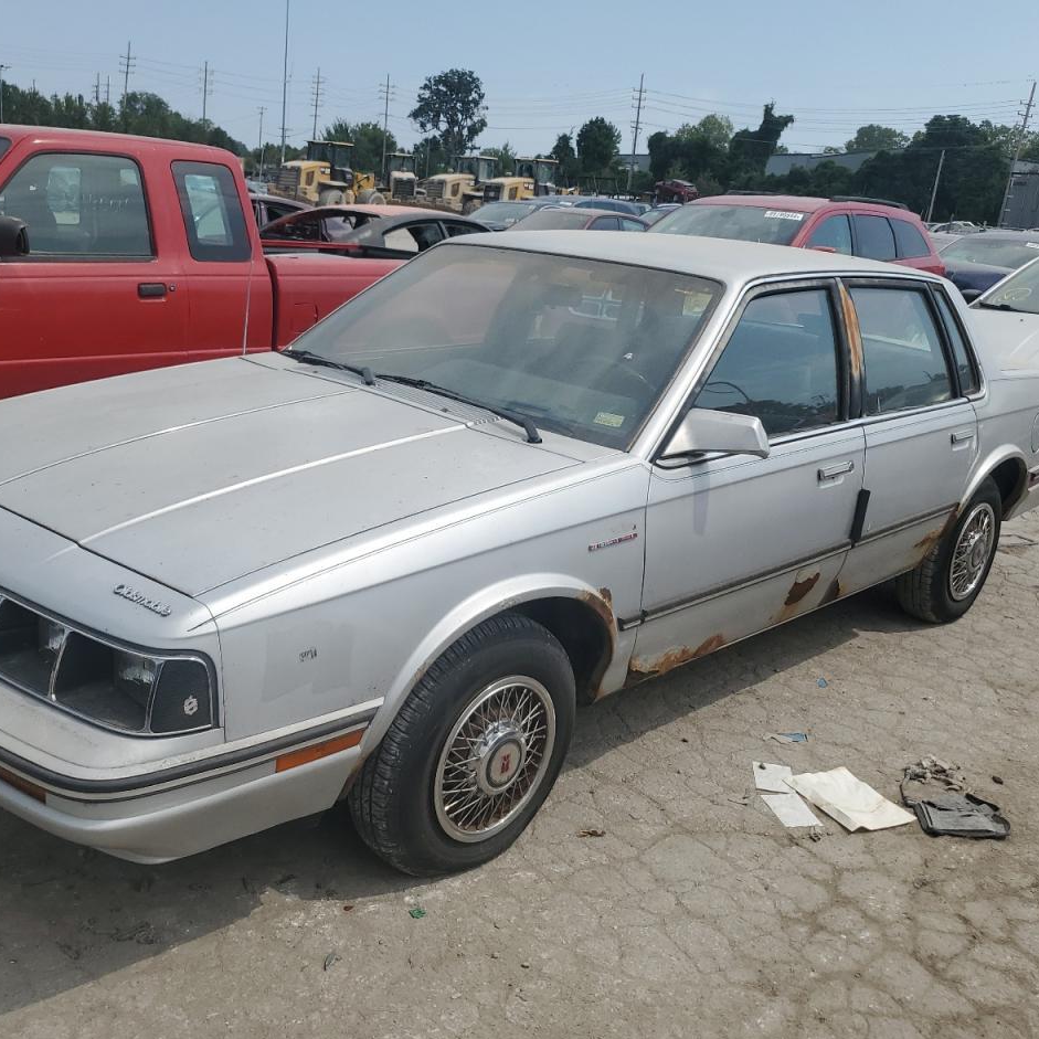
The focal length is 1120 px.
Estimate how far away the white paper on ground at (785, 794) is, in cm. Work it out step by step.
Opposite edges: (752, 763), (823, 826)
Actual size ≈ 31.2 cm
Apparent size = √((823 − 752)² + (826 − 763)²) = 95 px
Depth = focal length × actual size ÷ apparent size = 1120 × 31.2 ÷ 95 = 367.8 cm
